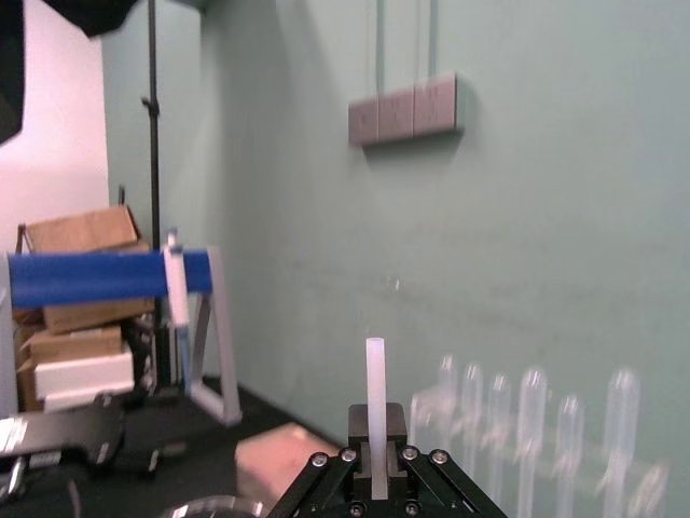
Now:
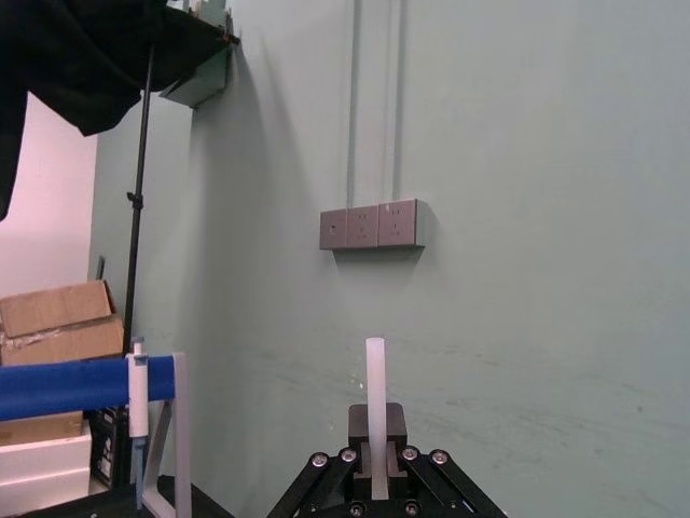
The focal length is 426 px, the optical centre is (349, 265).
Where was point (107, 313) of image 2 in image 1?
[133, 238]
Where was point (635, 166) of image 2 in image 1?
out of view
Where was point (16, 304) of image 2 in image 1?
[44, 230]
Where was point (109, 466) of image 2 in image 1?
[151, 380]
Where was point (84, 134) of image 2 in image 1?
[88, 35]
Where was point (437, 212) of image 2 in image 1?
[479, 89]
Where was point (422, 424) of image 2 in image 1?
[462, 317]
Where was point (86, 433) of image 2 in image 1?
[127, 351]
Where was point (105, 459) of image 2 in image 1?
[146, 375]
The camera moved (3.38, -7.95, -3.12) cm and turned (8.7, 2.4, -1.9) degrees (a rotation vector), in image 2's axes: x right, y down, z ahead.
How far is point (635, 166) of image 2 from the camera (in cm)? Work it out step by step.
Same point in image 1: out of view, so can't triangulate
Depth by eye: about 57.8 cm
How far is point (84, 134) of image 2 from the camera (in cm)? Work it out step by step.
Same point in image 1: (88, 35)
Lens distortion: small
With the camera's turn undone = (88, 35) rotated by (-8.7, -2.4, 1.9) degrees = (88, 100)
Shift in y = 100 - 134 = -34 px
Pixels from centre = 100 - 265 = -165 px
Depth = (focal length * move down - pixels from centre * move ahead) / shift = (426 * (-7.95) - (-165) * (-3.12)) / (-34) = (-3386.7 - 514.8) / (-34) = -3901.5 / (-34) = 114.8 cm
